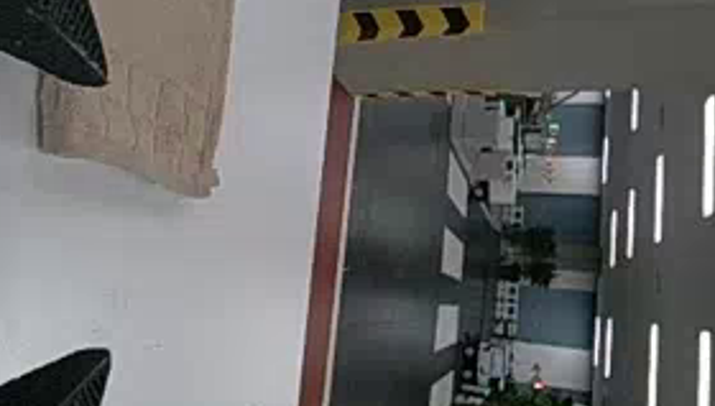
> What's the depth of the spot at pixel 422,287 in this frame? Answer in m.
5.69m
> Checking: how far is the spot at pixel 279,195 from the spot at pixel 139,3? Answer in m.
0.25m
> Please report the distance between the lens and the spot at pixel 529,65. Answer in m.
2.60m
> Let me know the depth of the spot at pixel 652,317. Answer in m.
7.60m
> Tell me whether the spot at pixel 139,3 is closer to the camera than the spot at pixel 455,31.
Yes
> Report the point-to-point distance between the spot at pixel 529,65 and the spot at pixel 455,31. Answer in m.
0.48m
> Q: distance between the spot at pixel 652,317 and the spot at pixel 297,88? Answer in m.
8.25m
